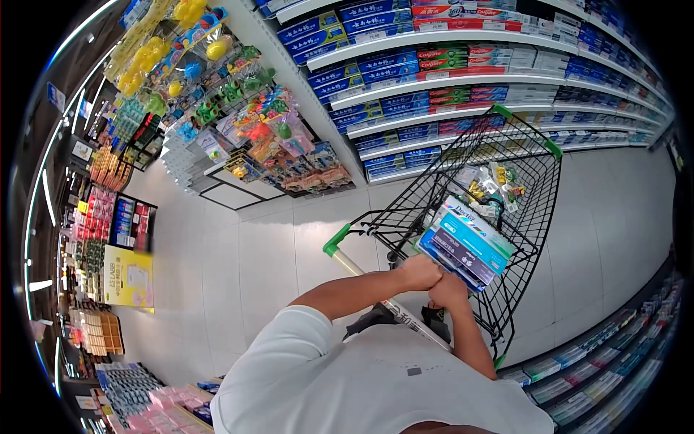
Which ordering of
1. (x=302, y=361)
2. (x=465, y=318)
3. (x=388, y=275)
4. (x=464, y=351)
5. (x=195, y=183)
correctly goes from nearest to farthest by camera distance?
(x=302, y=361) < (x=464, y=351) < (x=465, y=318) < (x=388, y=275) < (x=195, y=183)

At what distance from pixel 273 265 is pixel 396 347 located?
4.867 feet

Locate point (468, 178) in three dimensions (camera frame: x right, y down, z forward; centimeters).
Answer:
(51.9, -18.9, 88.2)

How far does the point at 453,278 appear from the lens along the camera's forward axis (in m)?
0.454

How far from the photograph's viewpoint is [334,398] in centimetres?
15.6

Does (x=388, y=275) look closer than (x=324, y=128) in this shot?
Yes

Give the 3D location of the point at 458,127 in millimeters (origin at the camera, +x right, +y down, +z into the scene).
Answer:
(561, -497, 1007)

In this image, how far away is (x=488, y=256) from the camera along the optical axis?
0.471 meters

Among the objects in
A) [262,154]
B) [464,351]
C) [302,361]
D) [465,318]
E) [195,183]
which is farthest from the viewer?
[195,183]

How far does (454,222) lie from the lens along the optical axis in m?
0.520

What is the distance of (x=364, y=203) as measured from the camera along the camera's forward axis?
1520mm

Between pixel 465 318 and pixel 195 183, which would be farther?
pixel 195 183

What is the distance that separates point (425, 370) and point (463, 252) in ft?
1.080

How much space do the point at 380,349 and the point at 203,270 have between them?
2.142 meters

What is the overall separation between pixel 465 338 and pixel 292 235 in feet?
4.775

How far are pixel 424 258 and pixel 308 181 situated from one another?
0.962 metres

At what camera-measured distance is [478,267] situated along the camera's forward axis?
0.467 meters

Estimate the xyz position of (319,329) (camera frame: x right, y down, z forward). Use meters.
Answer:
(-0.044, 0.144, 0.269)

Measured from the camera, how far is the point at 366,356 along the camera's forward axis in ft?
0.888

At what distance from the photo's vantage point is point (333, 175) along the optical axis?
4.021 feet

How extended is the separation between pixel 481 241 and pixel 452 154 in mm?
695

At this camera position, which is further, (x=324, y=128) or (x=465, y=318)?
(x=324, y=128)

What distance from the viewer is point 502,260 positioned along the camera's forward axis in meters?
0.458
